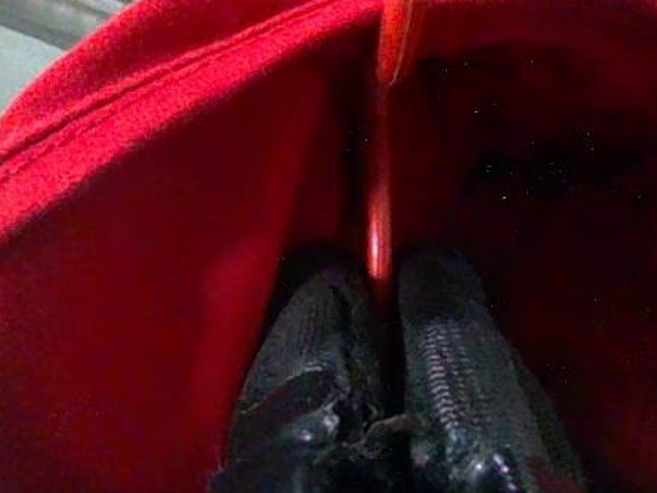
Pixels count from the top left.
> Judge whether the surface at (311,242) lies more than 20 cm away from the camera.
nope
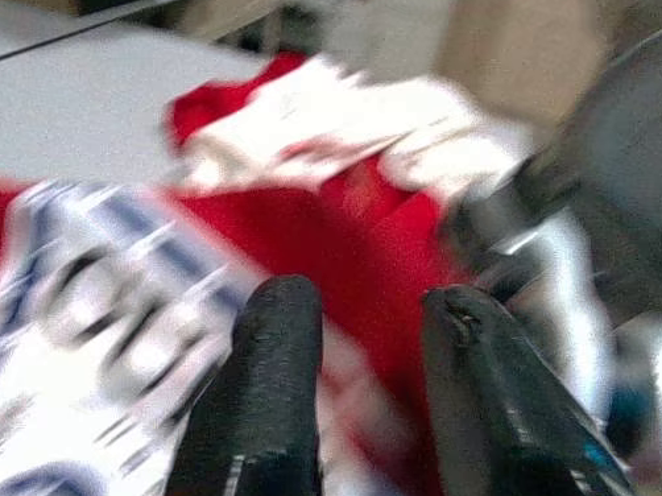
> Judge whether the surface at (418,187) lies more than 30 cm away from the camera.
yep
